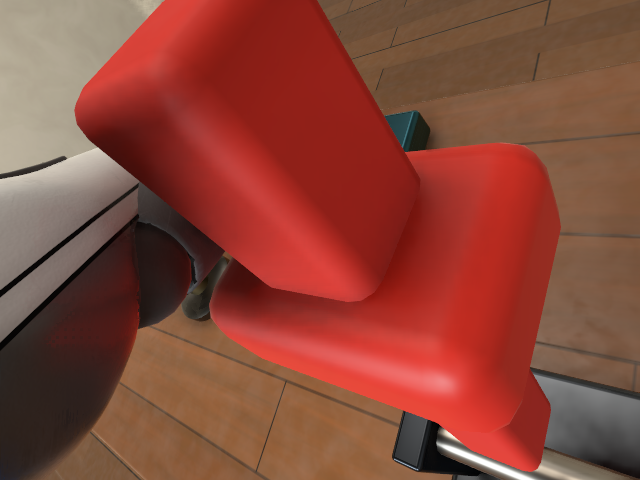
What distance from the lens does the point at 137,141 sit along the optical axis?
0.061m

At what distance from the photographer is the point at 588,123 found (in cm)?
55.5

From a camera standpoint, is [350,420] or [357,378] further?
[350,420]

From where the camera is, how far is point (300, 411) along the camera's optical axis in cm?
63.7

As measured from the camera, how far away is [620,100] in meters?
0.542

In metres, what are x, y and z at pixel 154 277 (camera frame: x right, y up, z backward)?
(-0.032, -0.007, -0.080)

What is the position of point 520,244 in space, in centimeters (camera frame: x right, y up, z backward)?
(3.7, -0.1, -7.8)

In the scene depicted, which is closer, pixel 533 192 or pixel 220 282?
pixel 533 192

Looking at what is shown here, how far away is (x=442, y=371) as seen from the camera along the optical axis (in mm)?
68

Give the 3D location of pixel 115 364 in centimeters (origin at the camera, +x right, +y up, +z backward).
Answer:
(-3.4, -2.1, -6.9)

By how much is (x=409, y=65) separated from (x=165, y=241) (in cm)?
218.2

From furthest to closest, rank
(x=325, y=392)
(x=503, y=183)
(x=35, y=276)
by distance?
(x=325, y=392), (x=503, y=183), (x=35, y=276)

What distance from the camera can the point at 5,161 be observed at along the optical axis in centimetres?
366.4

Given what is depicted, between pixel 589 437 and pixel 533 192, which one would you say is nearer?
pixel 533 192

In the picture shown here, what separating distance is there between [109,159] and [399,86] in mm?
2102

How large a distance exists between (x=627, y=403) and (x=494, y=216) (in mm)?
369

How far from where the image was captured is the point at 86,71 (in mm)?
4107

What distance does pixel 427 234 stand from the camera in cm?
8.3

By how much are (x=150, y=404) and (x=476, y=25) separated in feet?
6.427

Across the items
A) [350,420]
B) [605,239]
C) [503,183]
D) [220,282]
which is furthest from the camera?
[350,420]

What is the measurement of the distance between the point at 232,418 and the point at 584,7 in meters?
1.855

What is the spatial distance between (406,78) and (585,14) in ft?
2.409

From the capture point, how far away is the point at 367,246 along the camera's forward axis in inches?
3.08
